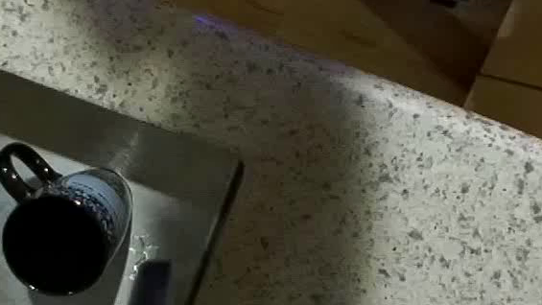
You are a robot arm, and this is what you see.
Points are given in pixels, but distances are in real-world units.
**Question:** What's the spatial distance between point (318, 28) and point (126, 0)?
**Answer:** roughly 84.5cm

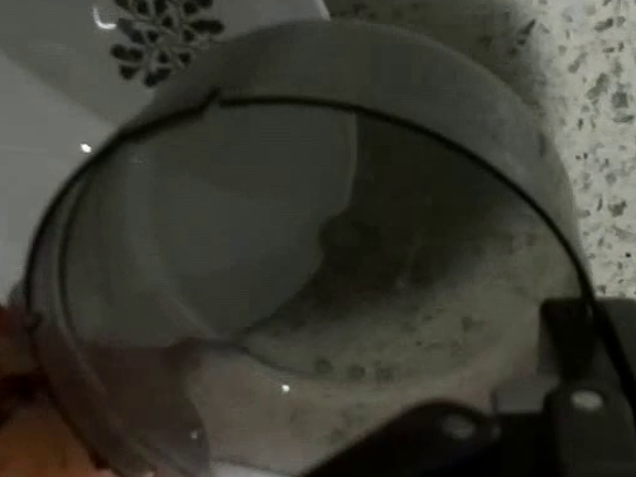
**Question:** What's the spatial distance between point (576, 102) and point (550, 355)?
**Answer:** roughly 14.5cm

